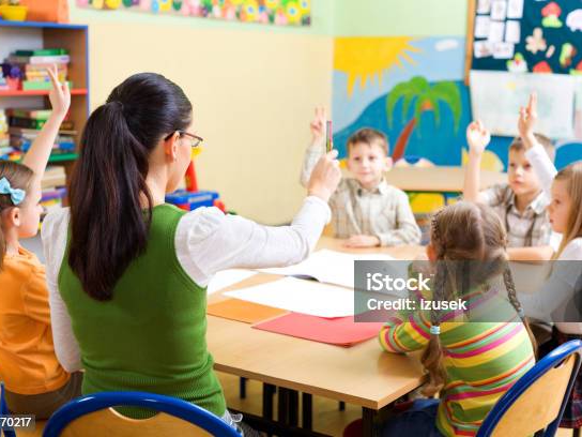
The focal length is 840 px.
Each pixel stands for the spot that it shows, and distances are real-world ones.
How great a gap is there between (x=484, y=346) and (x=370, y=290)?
63 centimetres

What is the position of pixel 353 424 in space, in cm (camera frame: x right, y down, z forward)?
(18, 59, 239)

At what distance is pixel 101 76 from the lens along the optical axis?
4.46m

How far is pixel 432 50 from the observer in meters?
5.75

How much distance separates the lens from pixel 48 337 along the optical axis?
2077 millimetres

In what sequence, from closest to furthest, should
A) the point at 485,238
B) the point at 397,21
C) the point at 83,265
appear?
the point at 83,265 < the point at 485,238 < the point at 397,21

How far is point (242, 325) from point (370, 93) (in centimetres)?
408

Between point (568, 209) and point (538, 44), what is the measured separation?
3113 millimetres

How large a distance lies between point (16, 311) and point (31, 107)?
2485 mm

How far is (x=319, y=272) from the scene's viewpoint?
2.60 metres

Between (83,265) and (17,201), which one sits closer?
(83,265)

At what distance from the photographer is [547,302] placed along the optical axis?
239 cm

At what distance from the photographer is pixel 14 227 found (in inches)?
83.5

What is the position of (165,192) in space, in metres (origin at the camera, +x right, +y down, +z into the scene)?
(-0.24, -0.05, 1.63)

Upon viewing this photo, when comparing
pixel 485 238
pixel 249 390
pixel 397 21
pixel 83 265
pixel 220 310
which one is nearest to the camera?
pixel 83 265

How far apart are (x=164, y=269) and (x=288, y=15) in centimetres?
449

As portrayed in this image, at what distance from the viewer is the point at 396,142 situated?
5934 mm

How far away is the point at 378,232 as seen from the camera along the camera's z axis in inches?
131

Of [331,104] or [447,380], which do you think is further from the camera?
[331,104]

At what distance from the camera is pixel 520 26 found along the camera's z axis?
5387 millimetres

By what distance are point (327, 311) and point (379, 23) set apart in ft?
13.4

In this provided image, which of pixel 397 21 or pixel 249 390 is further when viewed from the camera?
pixel 397 21

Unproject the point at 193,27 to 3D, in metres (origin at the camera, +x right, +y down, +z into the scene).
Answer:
(-0.59, -1.14, 5.01)
